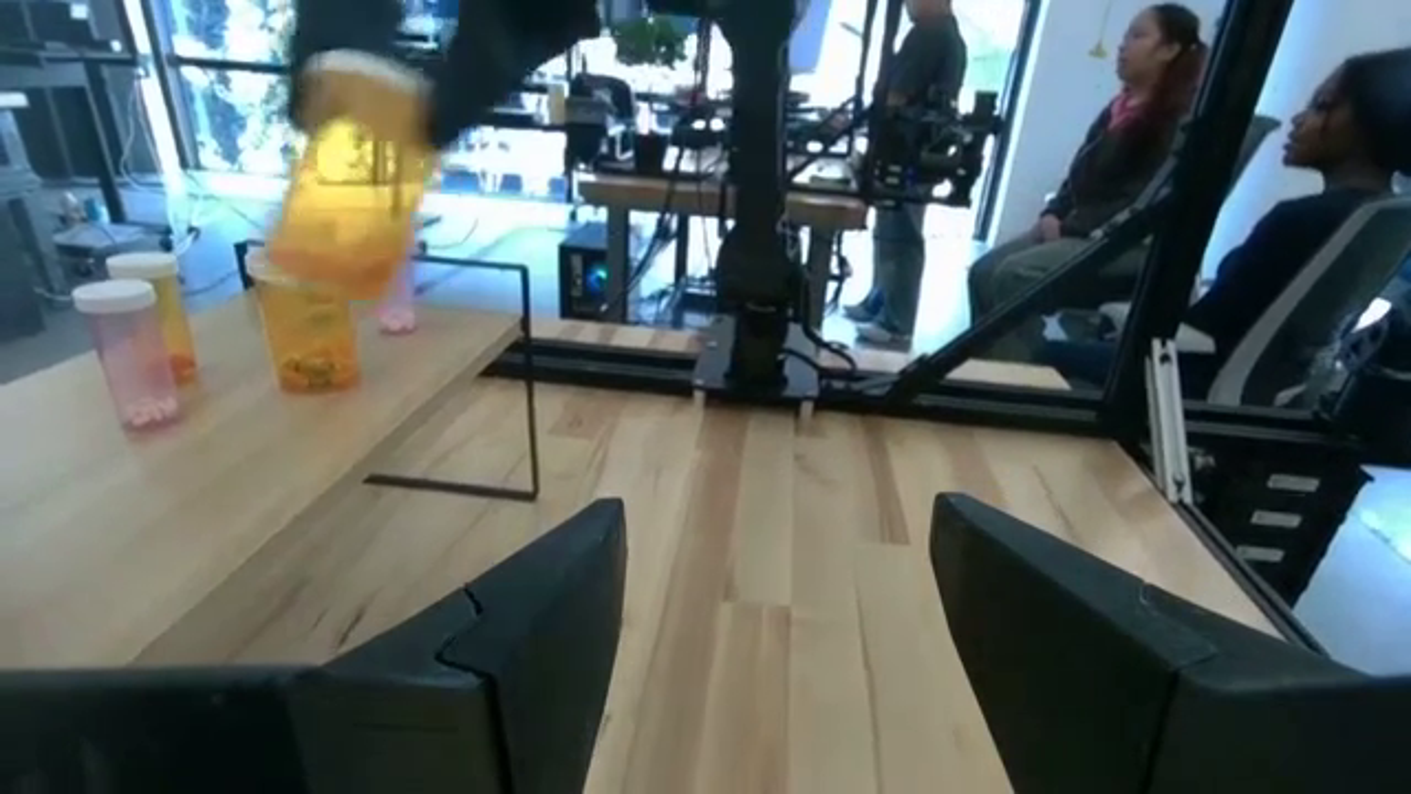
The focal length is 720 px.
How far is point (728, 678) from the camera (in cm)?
40.3
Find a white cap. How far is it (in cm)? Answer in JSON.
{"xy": [120, 296], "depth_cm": 29.5}
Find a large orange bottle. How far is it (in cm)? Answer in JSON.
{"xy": [345, 232], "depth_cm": 21.9}
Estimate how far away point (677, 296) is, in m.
2.931
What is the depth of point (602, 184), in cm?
200.6
